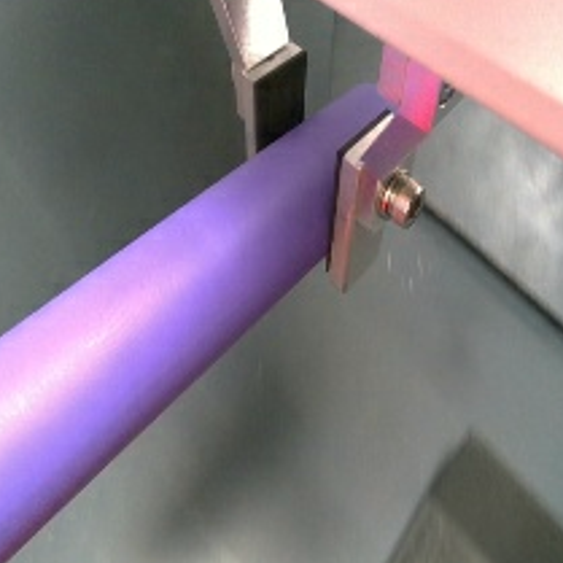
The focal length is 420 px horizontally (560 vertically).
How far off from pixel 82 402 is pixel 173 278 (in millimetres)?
34

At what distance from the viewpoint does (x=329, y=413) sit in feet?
0.897

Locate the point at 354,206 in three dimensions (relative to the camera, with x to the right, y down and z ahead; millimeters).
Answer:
(23, -18, 135)

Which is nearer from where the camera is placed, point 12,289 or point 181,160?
point 12,289

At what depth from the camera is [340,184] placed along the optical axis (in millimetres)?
137

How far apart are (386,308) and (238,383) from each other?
11.7 centimetres

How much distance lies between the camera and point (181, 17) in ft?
0.969

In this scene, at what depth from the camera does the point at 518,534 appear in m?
0.225

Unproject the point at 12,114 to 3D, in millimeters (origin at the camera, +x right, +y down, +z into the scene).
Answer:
(-154, -71, 243)

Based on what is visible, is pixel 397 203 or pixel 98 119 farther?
pixel 98 119

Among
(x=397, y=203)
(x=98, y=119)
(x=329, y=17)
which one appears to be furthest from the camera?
(x=329, y=17)

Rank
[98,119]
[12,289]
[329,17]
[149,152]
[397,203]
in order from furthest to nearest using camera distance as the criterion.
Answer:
1. [329,17]
2. [149,152]
3. [98,119]
4. [12,289]
5. [397,203]

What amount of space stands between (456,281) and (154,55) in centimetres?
25.1

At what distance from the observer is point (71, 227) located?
26.5 cm

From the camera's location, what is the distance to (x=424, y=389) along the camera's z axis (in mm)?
285

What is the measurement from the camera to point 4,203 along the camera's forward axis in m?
0.244

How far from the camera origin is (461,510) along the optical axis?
0.239 metres

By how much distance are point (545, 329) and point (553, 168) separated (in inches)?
3.52

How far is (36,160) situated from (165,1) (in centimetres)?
11.6

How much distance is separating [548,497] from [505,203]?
0.521 feet

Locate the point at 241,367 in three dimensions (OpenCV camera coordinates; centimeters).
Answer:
(-2.7, 4.4, 28.3)

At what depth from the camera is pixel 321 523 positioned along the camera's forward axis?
0.801 feet

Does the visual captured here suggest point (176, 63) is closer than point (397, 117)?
No
